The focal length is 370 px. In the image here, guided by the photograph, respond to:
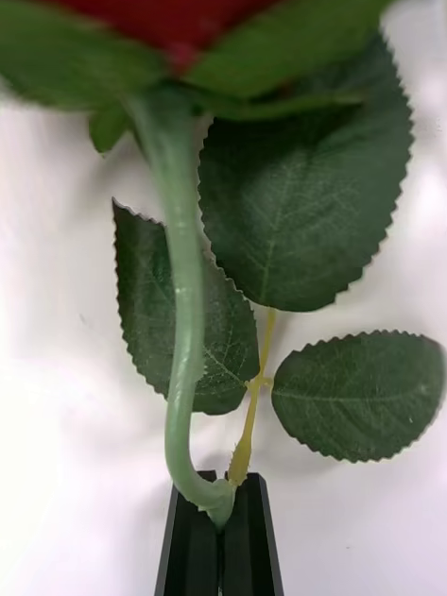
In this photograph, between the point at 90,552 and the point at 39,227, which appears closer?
the point at 39,227

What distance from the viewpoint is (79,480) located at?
0.365 feet

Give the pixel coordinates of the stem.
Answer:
(182, 306)

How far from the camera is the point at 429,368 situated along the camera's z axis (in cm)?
10.3

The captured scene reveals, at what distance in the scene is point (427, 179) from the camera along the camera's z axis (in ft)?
0.319

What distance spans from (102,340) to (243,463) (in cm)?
5.4

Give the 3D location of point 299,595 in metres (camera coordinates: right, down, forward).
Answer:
(0.025, 0.100, 0.123)

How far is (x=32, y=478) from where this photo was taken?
111mm

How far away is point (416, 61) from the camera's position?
91 millimetres

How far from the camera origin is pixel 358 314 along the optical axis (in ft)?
0.341

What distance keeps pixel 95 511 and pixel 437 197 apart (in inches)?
5.32

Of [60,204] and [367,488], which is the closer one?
[60,204]

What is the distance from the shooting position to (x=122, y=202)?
9.5cm

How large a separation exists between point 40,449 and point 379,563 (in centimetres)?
11.5

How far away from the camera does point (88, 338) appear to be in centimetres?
10.2

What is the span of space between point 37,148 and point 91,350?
5.4cm

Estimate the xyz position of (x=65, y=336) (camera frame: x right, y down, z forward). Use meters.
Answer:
(-0.044, 0.011, 0.102)
